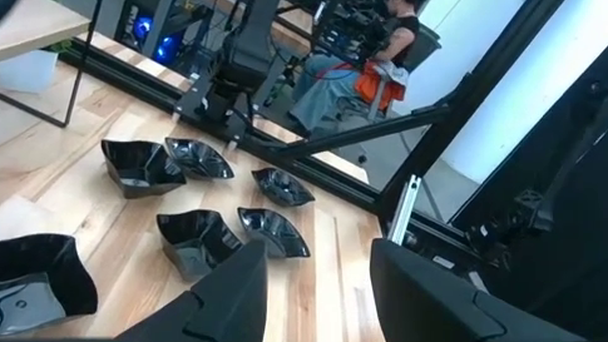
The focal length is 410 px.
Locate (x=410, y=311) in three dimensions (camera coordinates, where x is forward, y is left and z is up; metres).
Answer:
(0.081, -0.021, -0.028)

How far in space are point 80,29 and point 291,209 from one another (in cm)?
37.3

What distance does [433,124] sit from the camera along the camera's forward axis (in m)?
0.704

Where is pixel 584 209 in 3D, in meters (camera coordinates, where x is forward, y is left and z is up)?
(2.111, -1.424, -0.199)

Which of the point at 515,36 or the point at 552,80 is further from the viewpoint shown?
the point at 552,80

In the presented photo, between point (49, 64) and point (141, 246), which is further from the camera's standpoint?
point (49, 64)

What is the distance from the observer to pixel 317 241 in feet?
1.989

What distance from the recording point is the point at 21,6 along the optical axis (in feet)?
1.295

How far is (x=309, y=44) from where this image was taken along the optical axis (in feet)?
6.273

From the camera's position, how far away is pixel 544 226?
763 millimetres

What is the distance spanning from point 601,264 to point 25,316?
227.6cm

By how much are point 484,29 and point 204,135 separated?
360.5cm

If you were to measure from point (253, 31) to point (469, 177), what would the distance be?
11.257 feet

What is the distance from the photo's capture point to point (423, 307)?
2.96 inches

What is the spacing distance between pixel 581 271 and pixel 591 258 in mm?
74

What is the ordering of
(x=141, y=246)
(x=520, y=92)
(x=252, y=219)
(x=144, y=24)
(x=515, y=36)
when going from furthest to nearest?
1. (x=520, y=92)
2. (x=144, y=24)
3. (x=515, y=36)
4. (x=252, y=219)
5. (x=141, y=246)

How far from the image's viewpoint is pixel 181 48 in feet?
8.653

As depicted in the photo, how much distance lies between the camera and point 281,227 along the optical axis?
0.525 meters

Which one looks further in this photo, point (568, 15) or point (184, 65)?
point (568, 15)

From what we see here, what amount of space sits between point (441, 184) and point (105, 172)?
3.300 m

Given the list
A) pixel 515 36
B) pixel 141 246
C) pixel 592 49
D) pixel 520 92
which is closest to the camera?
pixel 141 246

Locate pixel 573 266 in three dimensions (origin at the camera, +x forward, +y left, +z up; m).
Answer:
(2.015, -1.315, -0.467)

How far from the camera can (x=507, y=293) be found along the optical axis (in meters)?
2.292
